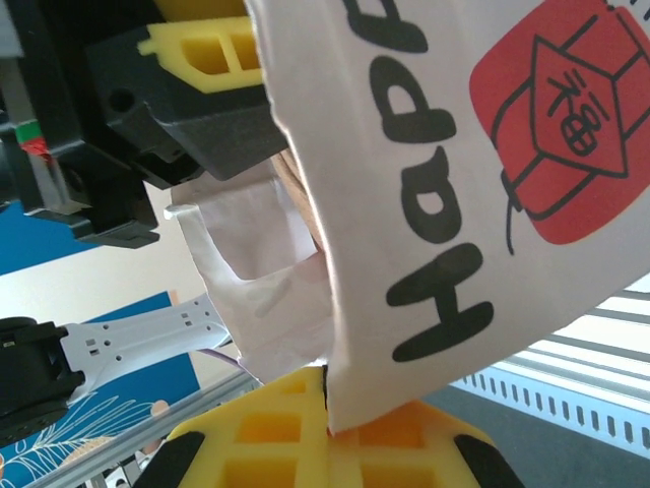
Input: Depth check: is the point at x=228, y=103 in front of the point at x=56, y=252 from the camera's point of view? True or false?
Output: True.
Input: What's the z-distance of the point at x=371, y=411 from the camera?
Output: Approximately 71 millimetres.
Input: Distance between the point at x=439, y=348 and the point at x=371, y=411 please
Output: Approximately 17 millimetres.
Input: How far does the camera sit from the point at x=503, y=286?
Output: Approximately 74 millimetres.
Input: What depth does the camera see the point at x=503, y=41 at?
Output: Approximately 81 millimetres.
